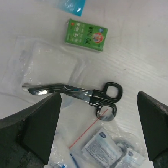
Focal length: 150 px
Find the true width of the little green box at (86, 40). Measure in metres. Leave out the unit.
0.033
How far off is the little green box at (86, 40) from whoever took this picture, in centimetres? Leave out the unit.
21.3
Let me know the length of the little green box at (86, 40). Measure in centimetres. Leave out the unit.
5.6
